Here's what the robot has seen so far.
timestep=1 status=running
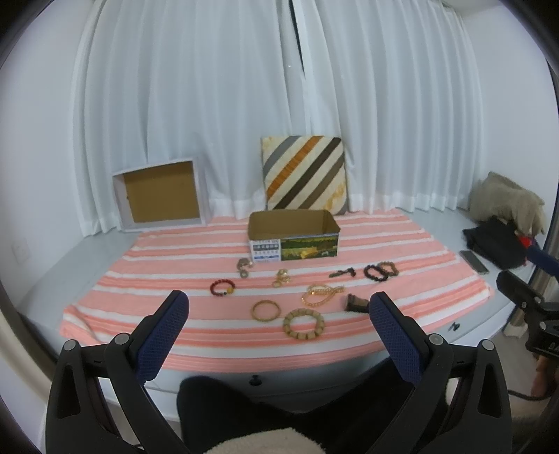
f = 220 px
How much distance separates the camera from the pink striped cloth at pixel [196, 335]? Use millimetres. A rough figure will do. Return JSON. {"estimate_mm": 402}
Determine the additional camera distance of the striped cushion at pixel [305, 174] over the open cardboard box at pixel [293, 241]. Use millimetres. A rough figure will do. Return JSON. {"estimate_mm": 289}
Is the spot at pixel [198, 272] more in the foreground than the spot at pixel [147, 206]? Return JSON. {"estimate": true}
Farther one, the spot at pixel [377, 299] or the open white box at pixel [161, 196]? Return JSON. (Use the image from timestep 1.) {"estimate": "open white box at pixel [161, 196]"}
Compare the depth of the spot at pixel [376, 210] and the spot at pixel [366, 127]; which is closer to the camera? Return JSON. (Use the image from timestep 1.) {"estimate": "spot at pixel [366, 127]"}
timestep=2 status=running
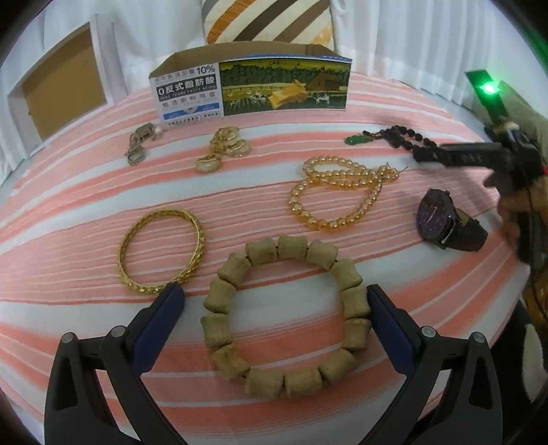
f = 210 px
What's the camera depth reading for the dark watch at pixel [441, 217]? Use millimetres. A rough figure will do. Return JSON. {"estimate_mm": 112}
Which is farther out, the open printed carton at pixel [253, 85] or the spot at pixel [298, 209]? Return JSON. {"estimate": "open printed carton at pixel [253, 85]"}
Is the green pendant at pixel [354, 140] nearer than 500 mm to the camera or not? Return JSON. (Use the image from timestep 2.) {"estimate": true}
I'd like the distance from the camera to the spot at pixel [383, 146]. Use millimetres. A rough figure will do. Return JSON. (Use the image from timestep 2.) {"estimate_mm": 216}
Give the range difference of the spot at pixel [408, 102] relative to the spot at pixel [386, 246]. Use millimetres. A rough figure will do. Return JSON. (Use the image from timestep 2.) {"estimate_mm": 257}
